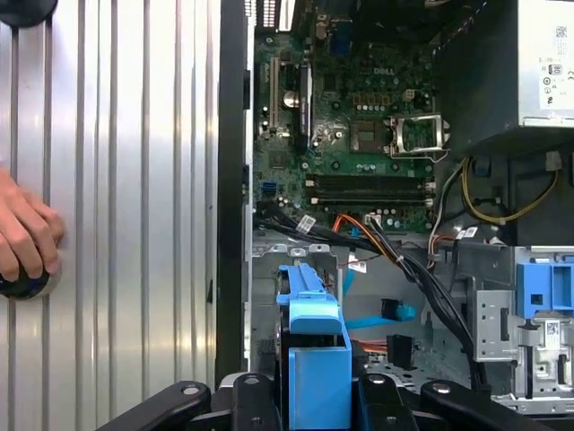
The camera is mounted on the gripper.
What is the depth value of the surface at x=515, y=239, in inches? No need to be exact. That's 17 inches.
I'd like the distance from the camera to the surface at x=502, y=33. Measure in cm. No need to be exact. Roughly 33 centimetres.
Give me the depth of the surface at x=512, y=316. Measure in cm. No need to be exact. Approximately 30 centimetres.
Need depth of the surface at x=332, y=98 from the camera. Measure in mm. It's about 441 millimetres away.
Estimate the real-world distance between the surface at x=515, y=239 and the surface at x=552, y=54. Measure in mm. About 221 millimetres, straight-line.
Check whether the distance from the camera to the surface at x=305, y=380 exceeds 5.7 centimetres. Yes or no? yes
